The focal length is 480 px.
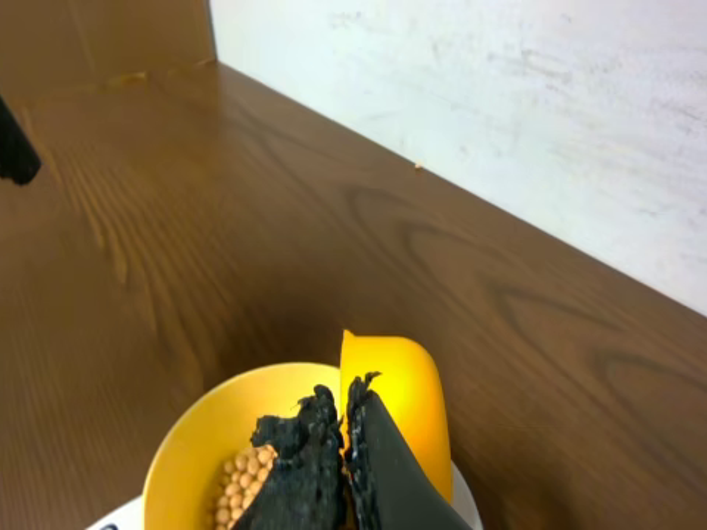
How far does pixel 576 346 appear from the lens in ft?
1.190

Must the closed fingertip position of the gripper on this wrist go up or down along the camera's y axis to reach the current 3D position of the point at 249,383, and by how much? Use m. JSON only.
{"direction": "down", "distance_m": 0.025}

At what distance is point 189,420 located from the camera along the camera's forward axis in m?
0.219

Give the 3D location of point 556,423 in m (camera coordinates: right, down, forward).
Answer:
(0.130, 0.102, 0.313)

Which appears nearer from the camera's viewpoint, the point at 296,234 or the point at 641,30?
the point at 641,30

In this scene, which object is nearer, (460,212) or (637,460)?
(637,460)

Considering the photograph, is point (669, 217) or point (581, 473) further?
point (669, 217)

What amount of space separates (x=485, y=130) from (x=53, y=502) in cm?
45.9

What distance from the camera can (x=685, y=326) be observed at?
1.247ft

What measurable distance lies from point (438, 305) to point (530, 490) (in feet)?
0.504

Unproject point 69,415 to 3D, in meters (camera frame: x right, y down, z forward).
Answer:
(-0.190, 0.101, 0.308)

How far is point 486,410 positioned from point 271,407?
0.151 meters

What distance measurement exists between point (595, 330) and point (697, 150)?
14.6 centimetres

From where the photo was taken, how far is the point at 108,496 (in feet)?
0.881

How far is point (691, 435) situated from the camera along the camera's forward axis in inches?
12.15

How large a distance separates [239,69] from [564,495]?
0.802m

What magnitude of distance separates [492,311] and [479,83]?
0.738 feet

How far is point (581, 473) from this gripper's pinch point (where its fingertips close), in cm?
25.4

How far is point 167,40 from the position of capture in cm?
81.0

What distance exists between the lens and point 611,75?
370 mm

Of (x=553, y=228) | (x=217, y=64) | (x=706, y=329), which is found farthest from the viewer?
(x=217, y=64)

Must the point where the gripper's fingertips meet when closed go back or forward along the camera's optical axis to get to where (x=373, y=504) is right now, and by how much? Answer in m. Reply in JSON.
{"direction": "back", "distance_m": 0.035}

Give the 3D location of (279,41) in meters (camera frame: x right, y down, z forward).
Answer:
(-0.111, -0.331, 0.699)

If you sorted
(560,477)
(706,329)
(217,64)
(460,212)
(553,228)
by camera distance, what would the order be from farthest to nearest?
(217,64) → (460,212) → (553,228) → (706,329) → (560,477)

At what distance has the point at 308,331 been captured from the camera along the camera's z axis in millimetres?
370

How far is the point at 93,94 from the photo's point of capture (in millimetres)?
755

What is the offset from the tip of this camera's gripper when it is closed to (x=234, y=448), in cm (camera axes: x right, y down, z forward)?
(-5.6, 6.1, 14.9)
